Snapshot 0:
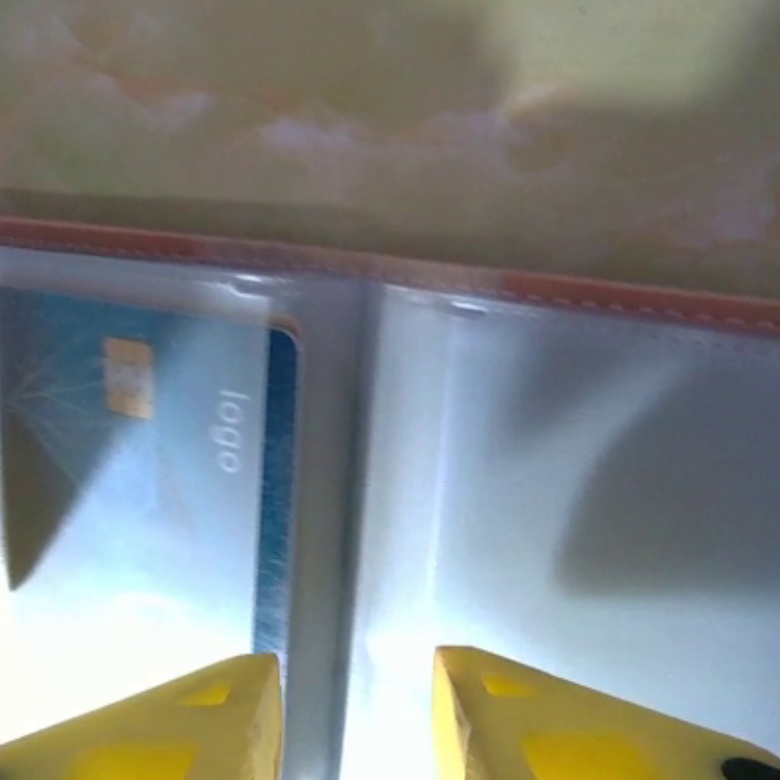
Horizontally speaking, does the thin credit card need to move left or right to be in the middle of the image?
right
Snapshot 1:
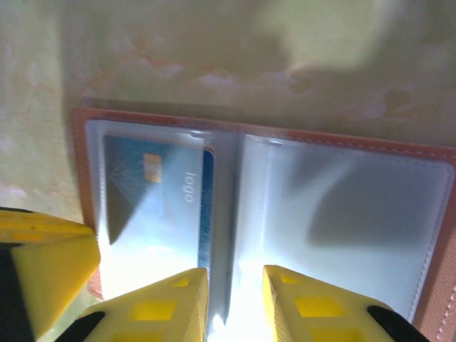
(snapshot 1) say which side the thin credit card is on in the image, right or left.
left
